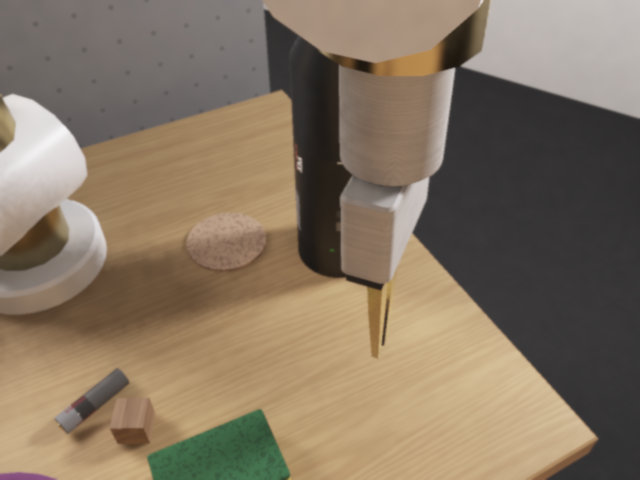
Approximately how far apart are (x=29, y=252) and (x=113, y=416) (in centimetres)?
19.8

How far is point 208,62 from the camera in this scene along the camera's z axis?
89.8cm

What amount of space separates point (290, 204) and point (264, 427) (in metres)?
0.306

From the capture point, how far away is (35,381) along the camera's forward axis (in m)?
0.564

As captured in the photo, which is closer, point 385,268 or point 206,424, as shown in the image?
point 385,268

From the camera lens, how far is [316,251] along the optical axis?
0.629 meters

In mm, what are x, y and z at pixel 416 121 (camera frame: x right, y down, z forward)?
(48, -59, 305)

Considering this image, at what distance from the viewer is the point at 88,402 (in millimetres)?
529

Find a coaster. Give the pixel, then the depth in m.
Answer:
[226,242], 0.680 m

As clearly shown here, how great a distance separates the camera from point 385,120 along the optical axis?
30.5cm

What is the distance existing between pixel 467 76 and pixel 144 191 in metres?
2.029

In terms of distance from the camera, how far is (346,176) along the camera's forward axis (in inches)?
21.62

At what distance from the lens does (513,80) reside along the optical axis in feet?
8.113

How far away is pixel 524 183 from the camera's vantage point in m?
2.036

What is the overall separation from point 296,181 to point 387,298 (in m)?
0.186

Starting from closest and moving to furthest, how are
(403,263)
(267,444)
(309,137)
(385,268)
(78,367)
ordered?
(385,268) < (267,444) < (309,137) < (78,367) < (403,263)

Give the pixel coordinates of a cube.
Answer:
[132, 421]

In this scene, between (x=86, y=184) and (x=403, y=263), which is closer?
(x=403, y=263)

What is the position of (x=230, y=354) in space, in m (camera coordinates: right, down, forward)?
(-0.085, 0.108, 0.583)
